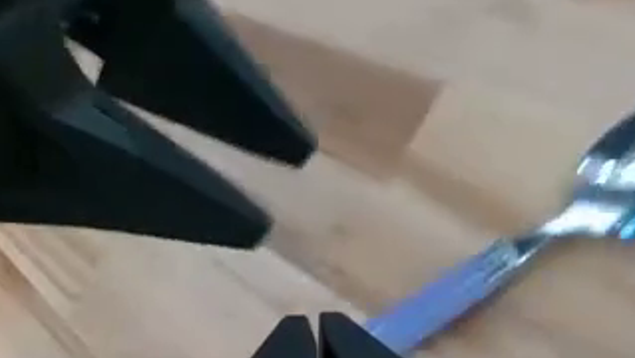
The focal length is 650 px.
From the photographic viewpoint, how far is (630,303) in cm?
19.2

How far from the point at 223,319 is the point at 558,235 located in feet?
0.425

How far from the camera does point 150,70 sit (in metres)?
0.190

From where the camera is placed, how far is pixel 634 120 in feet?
0.663

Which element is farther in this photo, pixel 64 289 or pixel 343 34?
pixel 64 289

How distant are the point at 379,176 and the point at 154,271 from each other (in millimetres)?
113

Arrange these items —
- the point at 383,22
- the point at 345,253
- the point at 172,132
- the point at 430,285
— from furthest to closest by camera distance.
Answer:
the point at 172,132, the point at 383,22, the point at 345,253, the point at 430,285

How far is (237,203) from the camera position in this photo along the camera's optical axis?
6.02 inches

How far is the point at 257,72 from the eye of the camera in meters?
0.183

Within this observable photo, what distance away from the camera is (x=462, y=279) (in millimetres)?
215

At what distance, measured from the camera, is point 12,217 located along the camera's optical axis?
0.508 feet

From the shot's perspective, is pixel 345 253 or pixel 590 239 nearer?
pixel 590 239

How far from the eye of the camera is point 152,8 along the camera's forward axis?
0.588 feet

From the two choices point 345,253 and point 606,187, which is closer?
point 606,187

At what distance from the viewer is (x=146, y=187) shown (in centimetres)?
14.7

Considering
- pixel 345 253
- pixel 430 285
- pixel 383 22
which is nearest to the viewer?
pixel 430 285

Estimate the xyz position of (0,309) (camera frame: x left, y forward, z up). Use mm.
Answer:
(173, 333, -71)

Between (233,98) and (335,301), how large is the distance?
3.62 inches

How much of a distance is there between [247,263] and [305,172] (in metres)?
0.044

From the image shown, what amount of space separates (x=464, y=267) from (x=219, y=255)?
10.5 cm

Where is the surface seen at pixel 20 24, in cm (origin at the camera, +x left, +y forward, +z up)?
(6.1, 13.0, 3.2)

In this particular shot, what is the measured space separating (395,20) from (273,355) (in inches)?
8.19

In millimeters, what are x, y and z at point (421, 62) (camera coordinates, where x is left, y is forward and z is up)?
(-39, 258, 44)
